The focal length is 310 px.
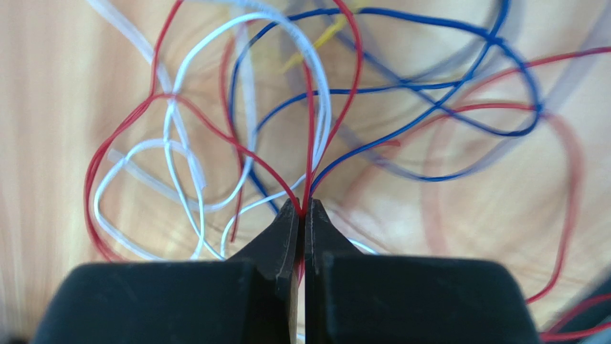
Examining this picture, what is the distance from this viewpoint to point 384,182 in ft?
0.479

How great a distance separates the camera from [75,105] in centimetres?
16.5

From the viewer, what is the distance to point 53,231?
0.207 m

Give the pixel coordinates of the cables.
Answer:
(247, 93)

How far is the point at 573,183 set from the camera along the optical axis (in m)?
0.129

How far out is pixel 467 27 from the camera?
4.57 inches

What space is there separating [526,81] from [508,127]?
18 mm

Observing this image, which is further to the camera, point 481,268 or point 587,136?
point 587,136

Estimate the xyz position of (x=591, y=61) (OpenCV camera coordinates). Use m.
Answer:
(0.107, -0.040, 0.112)

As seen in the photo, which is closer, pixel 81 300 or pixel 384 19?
pixel 81 300

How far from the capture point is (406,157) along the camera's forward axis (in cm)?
14.0

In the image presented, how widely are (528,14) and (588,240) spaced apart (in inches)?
4.06

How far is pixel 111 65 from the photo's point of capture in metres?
0.152

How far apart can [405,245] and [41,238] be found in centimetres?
24.1

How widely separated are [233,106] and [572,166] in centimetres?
15.0

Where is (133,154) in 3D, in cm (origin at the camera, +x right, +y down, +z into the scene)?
(-9.3, -0.9, 16.9)

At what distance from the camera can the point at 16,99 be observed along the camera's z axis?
171 millimetres
